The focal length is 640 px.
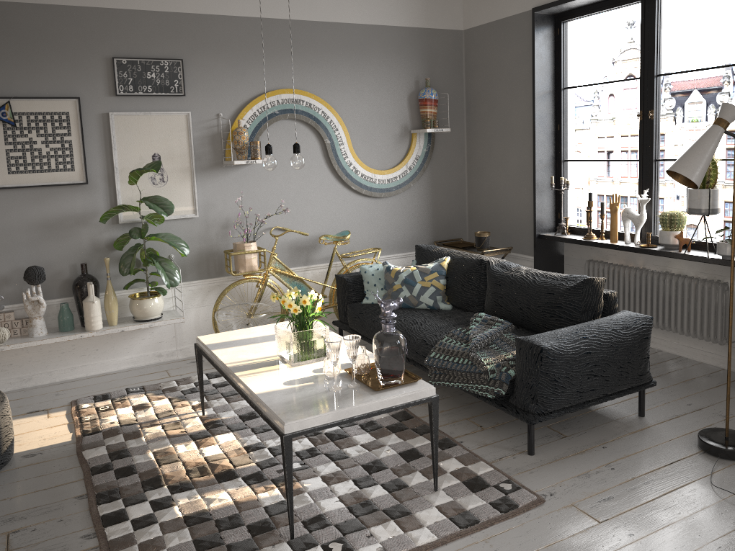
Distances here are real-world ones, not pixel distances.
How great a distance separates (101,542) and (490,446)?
1.87 m

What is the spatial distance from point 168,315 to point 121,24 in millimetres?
2130

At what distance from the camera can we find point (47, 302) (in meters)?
4.50

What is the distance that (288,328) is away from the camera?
335cm

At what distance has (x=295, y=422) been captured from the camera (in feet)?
8.38

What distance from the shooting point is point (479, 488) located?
9.71ft

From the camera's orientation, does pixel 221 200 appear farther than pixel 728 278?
Yes

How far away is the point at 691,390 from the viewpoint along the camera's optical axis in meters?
4.00

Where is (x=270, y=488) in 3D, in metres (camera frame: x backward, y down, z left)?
(-3.01, 0.98, 0.45)

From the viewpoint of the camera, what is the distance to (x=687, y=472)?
305 cm

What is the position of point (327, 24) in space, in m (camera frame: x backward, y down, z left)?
(-5.18, -2.09, 0.33)

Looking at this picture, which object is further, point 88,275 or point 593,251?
point 593,251

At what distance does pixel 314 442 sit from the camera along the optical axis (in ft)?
11.4

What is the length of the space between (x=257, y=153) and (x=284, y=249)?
0.88m

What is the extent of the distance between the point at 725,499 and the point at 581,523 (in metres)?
0.67

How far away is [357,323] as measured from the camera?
4.66 meters

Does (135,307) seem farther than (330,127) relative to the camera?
No

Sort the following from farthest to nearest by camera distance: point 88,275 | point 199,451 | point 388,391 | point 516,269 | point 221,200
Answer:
point 221,200
point 88,275
point 516,269
point 199,451
point 388,391

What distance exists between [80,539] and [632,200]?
1695 inches

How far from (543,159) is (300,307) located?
2887mm

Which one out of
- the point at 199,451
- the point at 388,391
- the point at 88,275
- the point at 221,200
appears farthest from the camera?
the point at 221,200

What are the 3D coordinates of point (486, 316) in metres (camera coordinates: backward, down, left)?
(-3.86, 0.24, -0.72)

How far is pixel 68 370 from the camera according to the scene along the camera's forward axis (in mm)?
4649
